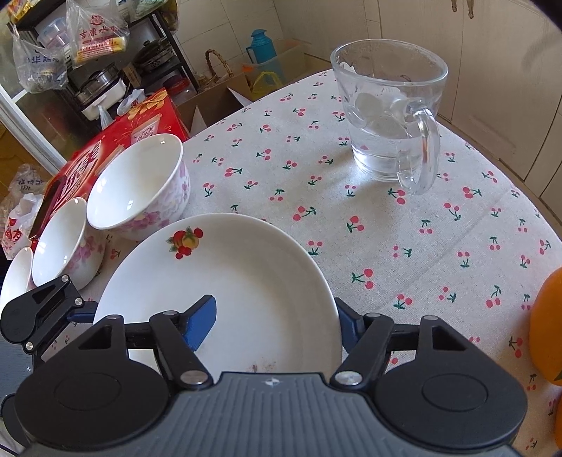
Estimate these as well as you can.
Along the viewing direction, how far away is the cherry-print tablecloth at (x=386, y=246)? Answer: Roughly 17.3 cm from the viewpoint.
How much distance separates the camera from the spot at pixel (x=169, y=359)? Answer: Roughly 6.3 cm.
How far apart are the cherry-print tablecloth at (x=386, y=246) and the spot at pixel (x=246, y=98) in real space, point to point? Answer: 92.9 cm or so.
quick check: the spot at pixel (x=111, y=329) or the spot at pixel (x=246, y=98) closer to cam? Answer: The spot at pixel (x=111, y=329) is closer.
Distance of the spot at pixel (x=141, y=255) from the lens? Answer: Roughly 17.2 cm.
Please give distance of the spot at pixel (x=145, y=330) from the spot at pixel (x=141, y=255). Answer: Around 10.6 cm, point to point.
I'm wondering how far the spot at pixel (x=111, y=329) is from the spot at pixel (x=356, y=195). Answer: Close to 18.7 cm.
Report the point-to-point distance between the spot at pixel (x=127, y=107) and the spot at pixel (x=169, y=359). Answer: Around 104.2 cm.
